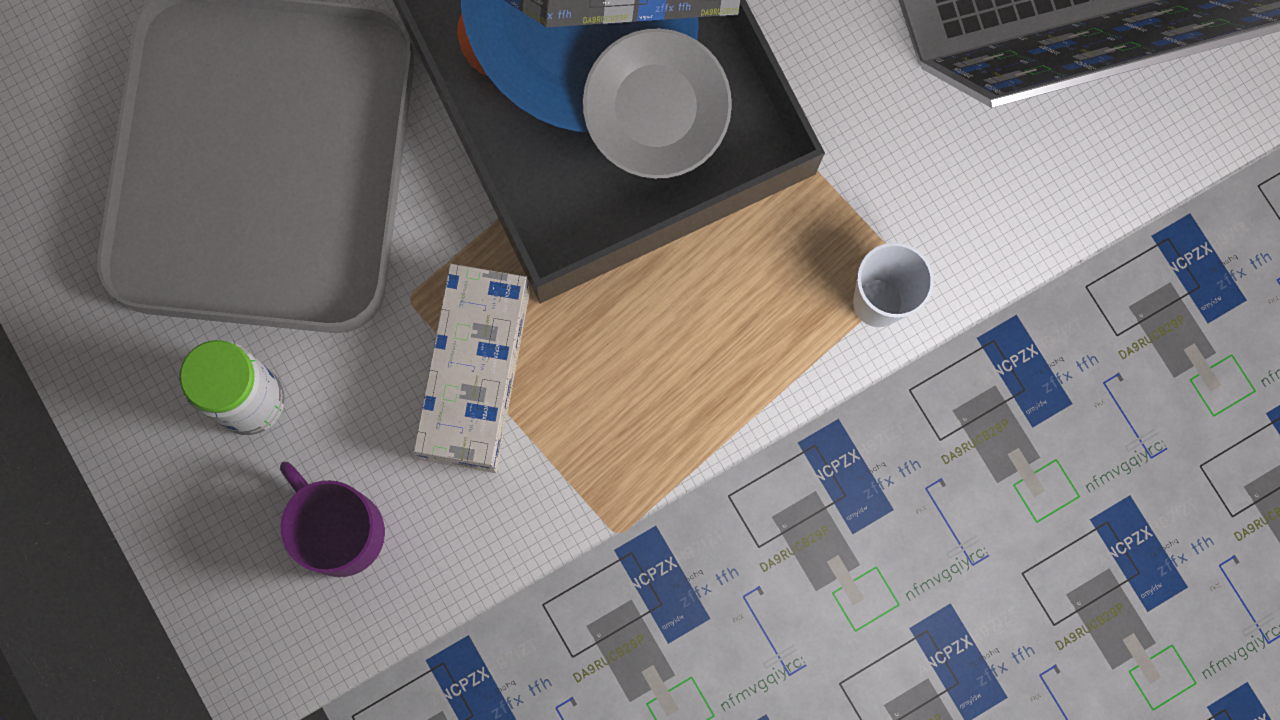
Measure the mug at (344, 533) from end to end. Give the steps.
Real span ≈ 9.5 cm
Edge pixels: (284, 510), (381, 547)
Span in the image = √((381 − 284)² + (547 − 510)²) = 104 px
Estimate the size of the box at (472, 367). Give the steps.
Real span ≈ 18.3 cm
Edge pixels: (454, 465), (490, 271)
Span in the image = √((490 − 454)² + (465 − 271)²) = 197 px
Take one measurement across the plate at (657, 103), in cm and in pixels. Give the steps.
Real span ≈ 13.9 cm
Edge pixels: (583, 103), (730, 103)
Span in the image = 730 − 583 = 147 px
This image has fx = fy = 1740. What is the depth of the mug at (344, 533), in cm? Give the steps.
Distance = focal length × real span / span in the image = 1740 × 9.5 / 104 = 158.9 cm
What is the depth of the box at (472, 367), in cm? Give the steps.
Distance = focal length × real span / span in the image = 1740 × 18.3 / 197 = 161.6 cm
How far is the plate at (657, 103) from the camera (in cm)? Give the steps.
Distance = focal length × real span / span in the image = 1740 × 13.9 / 147 = 164.5 cm
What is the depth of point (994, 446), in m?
2.297
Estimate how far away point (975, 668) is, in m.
2.248
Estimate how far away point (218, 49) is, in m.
1.716
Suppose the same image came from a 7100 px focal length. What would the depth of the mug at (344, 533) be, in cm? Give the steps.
Distance = focal length × real span / span in the image = 7100 × 9.5 / 104 = 648.6 cm
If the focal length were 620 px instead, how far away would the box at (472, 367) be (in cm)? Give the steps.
Distance = focal length × real span / span in the image = 620 × 18.3 / 197 = 57.6 cm
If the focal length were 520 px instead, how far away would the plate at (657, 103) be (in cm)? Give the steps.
Distance = focal length × real span / span in the image = 520 × 13.9 / 147 = 49.2 cm
